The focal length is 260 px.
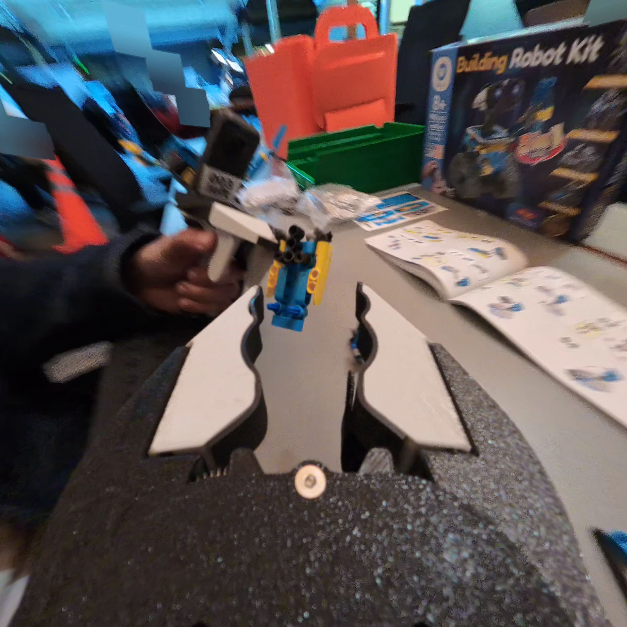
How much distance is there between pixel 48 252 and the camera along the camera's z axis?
7.385 feet

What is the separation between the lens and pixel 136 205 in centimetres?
106.8

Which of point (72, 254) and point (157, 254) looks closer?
point (157, 254)

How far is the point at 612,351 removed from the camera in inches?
9.23

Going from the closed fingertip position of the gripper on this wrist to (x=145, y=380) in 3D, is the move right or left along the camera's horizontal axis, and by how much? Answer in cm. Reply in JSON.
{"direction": "left", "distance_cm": 14.8}

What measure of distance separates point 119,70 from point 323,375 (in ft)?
22.369

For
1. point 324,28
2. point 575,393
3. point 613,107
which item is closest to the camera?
point 575,393

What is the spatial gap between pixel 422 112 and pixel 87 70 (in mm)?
6050

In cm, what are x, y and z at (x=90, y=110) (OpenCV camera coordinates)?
(-260.7, -237.0, 307.7)

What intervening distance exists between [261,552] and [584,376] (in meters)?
0.296

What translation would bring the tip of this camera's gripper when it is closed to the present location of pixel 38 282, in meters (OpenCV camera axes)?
(-0.279, -0.016, 0.115)

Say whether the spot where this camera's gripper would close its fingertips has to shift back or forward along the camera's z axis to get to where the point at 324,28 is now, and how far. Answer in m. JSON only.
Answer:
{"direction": "forward", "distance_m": 0.425}

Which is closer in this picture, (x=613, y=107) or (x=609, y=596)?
(x=609, y=596)

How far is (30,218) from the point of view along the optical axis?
2.900 metres

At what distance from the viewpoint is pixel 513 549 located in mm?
43

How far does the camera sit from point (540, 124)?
1.127ft

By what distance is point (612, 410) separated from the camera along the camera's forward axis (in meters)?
0.197

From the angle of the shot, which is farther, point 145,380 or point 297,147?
point 297,147

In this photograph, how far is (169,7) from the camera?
4503 mm

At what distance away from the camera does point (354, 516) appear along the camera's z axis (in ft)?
0.153

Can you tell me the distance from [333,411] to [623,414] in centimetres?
21.5

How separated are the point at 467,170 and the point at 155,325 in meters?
0.554

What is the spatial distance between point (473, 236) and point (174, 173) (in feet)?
1.573

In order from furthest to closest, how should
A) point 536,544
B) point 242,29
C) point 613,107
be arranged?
1. point 242,29
2. point 613,107
3. point 536,544

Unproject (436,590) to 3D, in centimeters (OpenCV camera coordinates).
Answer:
(1.8, 4.1, 3.9)

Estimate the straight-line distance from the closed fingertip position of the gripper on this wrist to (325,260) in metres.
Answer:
0.020

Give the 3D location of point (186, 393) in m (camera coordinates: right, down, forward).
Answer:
(-0.036, 0.022, 0.074)
